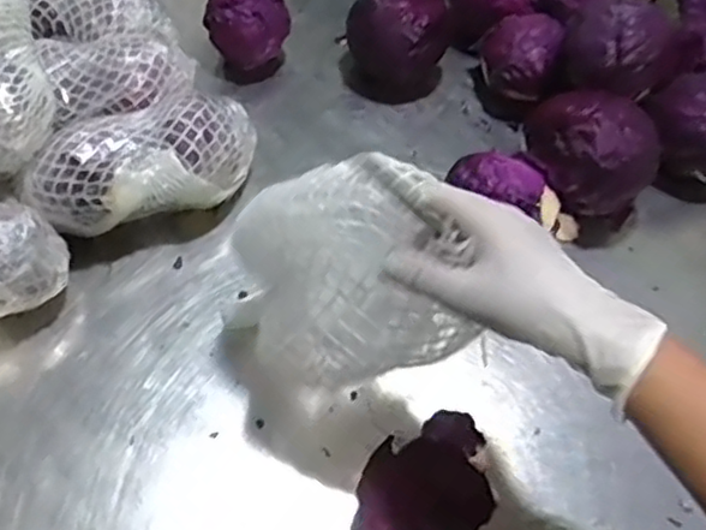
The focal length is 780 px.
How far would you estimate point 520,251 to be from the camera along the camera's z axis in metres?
0.431

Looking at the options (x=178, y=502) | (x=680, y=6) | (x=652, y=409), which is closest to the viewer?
(x=652, y=409)

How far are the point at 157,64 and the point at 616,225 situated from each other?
16.70 inches

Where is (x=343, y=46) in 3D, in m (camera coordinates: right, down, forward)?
(-0.010, -0.227, 0.795)

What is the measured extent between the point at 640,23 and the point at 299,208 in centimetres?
37.7

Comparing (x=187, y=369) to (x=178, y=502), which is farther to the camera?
(x=187, y=369)

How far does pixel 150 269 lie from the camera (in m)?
0.639

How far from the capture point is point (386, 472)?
53.2 cm

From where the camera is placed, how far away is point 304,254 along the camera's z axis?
19.11 inches

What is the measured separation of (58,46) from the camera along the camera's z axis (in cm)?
65.7

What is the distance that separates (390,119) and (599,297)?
379mm

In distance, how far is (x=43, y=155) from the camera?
1.926 ft

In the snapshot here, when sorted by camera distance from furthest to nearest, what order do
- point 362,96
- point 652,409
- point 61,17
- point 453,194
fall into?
point 362,96
point 61,17
point 453,194
point 652,409

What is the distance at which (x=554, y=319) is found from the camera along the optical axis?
16.41 inches

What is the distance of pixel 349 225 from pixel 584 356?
0.148 meters

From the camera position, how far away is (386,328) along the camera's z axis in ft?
1.538

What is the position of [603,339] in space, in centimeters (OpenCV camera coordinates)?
(12.5, 3.6, 41.4)

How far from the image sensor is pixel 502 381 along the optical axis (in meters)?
0.609

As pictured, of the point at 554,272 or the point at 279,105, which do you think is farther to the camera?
the point at 279,105

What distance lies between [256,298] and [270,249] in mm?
114

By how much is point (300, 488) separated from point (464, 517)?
4.31 inches

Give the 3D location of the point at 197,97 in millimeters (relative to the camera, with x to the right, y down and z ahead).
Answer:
(-127, -136, 618)

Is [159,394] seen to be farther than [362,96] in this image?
No
